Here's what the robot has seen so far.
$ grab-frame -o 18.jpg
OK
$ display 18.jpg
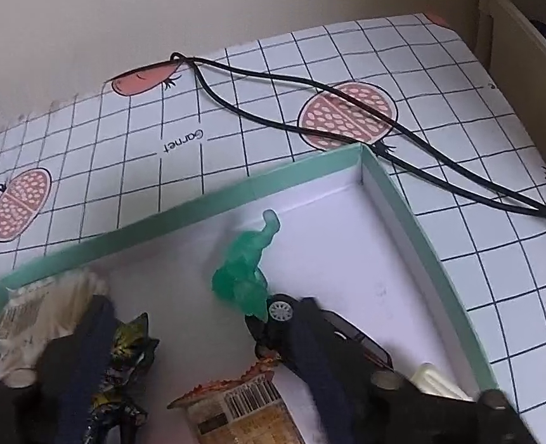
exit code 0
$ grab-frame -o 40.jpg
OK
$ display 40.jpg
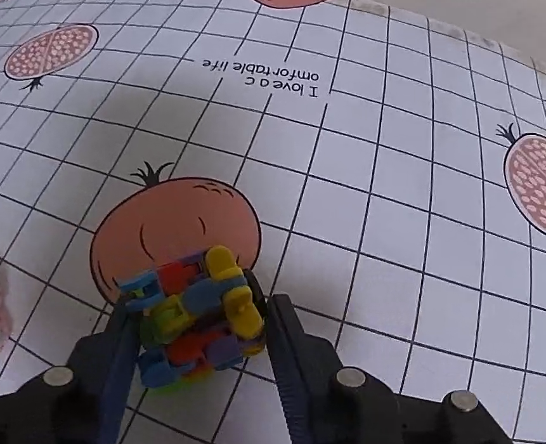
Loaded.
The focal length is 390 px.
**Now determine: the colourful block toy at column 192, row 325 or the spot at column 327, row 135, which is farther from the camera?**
the spot at column 327, row 135

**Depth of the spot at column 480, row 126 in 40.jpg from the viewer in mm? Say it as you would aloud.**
one hundred ninety-five millimetres

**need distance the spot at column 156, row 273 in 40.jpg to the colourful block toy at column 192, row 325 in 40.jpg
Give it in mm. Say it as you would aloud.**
nineteen millimetres

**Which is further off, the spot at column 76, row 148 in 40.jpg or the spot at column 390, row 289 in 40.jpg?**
the spot at column 76, row 148 in 40.jpg

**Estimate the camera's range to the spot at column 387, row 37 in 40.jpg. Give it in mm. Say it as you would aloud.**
two hundred twenty-eight millimetres

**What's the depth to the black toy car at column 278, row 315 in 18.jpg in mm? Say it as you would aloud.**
one hundred fifty-nine millimetres

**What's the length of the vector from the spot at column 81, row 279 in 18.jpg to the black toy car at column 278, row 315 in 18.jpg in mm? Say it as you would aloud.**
one hundred eleven millimetres

